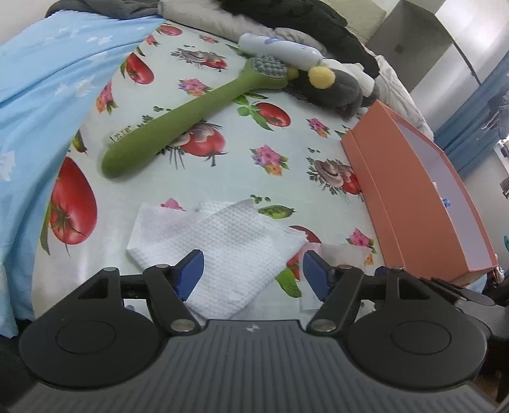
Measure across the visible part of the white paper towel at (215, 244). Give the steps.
Real size ≈ 11.5 cm
Edge pixels: (171, 209), (265, 285)
Apparent size = √((265 − 171)² + (285 − 209)²) = 121 px
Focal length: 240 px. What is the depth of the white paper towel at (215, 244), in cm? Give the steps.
Distance from the camera = focal length × real size ÷ apparent size = 240 × 11.5 ÷ 121 = 22.8 cm
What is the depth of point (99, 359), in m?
0.039
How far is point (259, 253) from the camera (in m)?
0.226
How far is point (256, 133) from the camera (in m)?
0.356
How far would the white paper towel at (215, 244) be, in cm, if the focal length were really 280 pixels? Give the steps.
Distance from the camera = focal length × real size ÷ apparent size = 280 × 11.5 ÷ 121 = 26.6 cm
